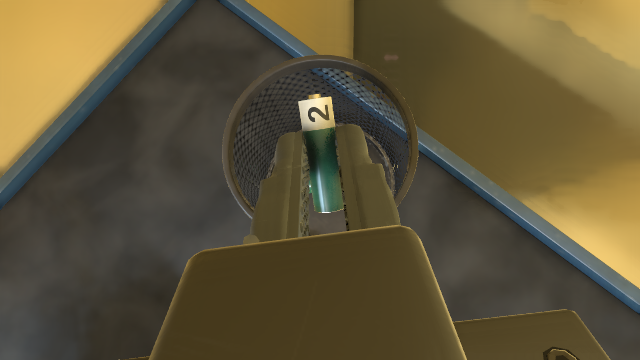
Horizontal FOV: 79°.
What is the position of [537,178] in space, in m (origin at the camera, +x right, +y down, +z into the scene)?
(0.343, -0.002, 0.609)

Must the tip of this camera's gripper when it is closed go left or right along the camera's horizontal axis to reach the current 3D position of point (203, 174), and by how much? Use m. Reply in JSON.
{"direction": "left", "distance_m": 0.080}

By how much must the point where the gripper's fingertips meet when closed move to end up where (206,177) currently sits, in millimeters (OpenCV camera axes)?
(-78, 13, 95)

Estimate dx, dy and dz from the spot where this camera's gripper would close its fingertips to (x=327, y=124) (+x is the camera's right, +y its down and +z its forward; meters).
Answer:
(0.002, -0.008, -0.009)

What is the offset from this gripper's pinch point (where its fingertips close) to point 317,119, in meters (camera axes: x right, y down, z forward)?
(-0.002, -0.010, -0.011)

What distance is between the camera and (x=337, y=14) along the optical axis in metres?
0.539

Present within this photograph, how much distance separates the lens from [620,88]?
1.187ft

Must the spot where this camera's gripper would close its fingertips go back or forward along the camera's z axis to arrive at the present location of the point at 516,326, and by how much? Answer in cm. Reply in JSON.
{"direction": "back", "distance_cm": 10.9}

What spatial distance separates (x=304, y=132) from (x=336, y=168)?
20 mm

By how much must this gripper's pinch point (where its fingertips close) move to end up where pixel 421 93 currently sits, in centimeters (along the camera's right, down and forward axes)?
(16.8, -12.9, 47.5)

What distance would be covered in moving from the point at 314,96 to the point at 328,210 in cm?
4.8

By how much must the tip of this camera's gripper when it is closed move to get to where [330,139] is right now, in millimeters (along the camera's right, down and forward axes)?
(4, -2, -8)

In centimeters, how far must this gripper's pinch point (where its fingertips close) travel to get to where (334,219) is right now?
9.0

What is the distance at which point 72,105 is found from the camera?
10.67 inches

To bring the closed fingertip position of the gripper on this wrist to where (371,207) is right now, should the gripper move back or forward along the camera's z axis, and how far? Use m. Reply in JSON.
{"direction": "back", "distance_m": 0.060}

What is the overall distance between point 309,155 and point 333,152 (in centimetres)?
1.0

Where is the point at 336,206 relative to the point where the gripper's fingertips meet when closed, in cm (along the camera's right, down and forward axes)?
(0.6, 2.6, -0.3)

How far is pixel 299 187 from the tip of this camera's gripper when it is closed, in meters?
0.047

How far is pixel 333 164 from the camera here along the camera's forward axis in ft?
0.531

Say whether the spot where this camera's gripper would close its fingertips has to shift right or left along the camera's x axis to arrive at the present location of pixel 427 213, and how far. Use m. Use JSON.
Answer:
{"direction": "right", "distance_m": 0.068}
